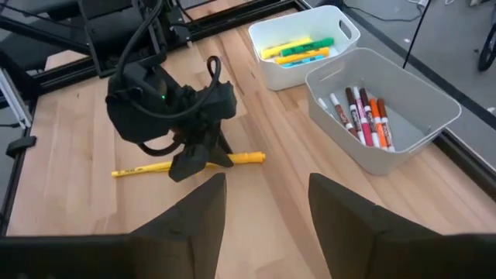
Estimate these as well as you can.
1. What's the approach distance from the fingertips to the white plastic bin @ (422, 109)? Answer in inches. Tell me briefly.
Roughly 11.5 inches.
2. To center the gripper on the white plastic bin @ (422, 109), go left or right? Tell me briefly.
The answer is right.
